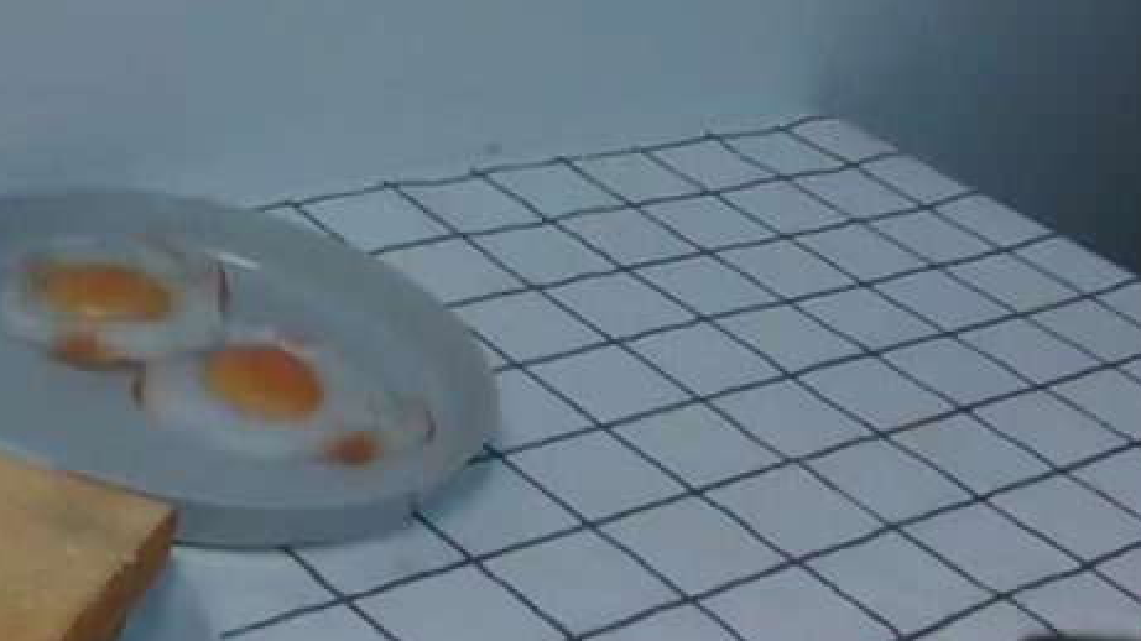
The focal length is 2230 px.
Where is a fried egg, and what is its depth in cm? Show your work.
Location: (271, 402)
Endpoints: (134, 388), (421, 404)
Size in pixels = sqrt((421 - 134)**2 + (404 - 388)**2) = 287 px
Real size ~ 9.1 cm
Depth = focal length * real size / size in pixels = 2230 * 9.1 / 287 = 70.7 cm
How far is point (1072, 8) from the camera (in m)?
1.156
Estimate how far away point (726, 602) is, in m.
0.640
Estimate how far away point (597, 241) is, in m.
0.861
